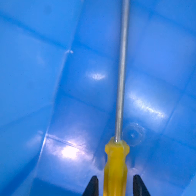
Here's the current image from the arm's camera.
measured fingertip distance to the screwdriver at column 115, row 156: 0.8 in
